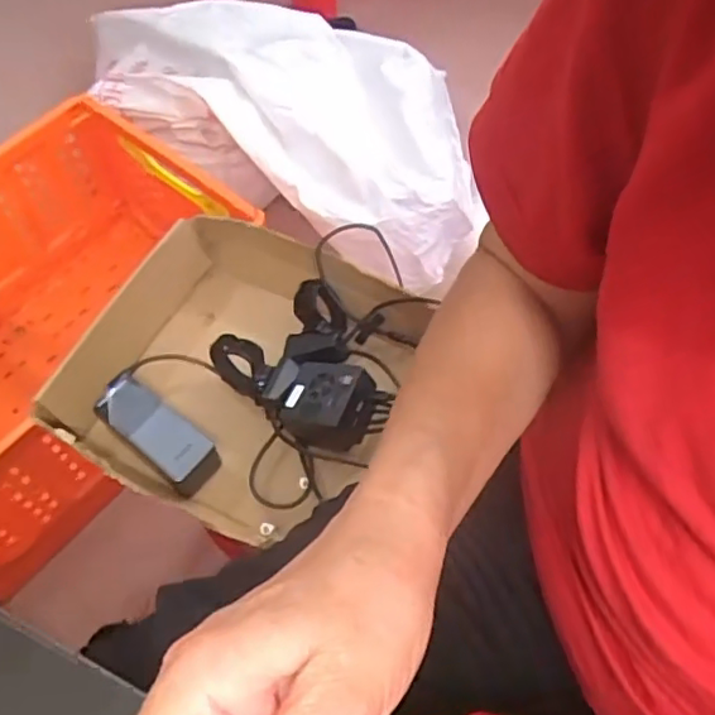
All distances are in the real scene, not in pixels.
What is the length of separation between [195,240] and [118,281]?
55.8 cm

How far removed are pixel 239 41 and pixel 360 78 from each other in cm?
22.6

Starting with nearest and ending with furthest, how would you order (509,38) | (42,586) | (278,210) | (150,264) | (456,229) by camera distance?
(150,264) → (42,586) → (456,229) → (278,210) → (509,38)

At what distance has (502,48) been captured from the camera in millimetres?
2510

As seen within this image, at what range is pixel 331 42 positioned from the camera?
1246 millimetres

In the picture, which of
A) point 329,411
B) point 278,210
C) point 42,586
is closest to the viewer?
point 329,411

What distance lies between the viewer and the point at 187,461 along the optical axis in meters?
0.689

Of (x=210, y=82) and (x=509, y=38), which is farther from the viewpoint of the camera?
(x=509, y=38)

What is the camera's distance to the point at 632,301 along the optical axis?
26.4 cm

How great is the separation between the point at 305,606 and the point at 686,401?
6.44 inches

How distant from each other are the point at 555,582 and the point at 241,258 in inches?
21.75

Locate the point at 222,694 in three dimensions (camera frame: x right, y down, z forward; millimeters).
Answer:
(-37, 92, 195)

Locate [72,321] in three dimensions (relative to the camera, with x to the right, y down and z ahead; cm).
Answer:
(-48.8, -6.2, 121.7)

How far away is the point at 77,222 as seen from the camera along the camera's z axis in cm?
121.9

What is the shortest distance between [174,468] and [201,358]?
178 millimetres

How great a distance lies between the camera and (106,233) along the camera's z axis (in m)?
1.269

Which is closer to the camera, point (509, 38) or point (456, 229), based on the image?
point (456, 229)

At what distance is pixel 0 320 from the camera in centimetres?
121.4

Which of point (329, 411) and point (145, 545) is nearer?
point (329, 411)

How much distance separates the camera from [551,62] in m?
0.269

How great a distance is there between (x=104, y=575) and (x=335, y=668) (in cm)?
96.1

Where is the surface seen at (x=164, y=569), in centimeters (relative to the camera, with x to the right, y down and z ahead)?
(-29.9, 32.9, 110.5)

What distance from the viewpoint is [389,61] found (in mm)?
1230
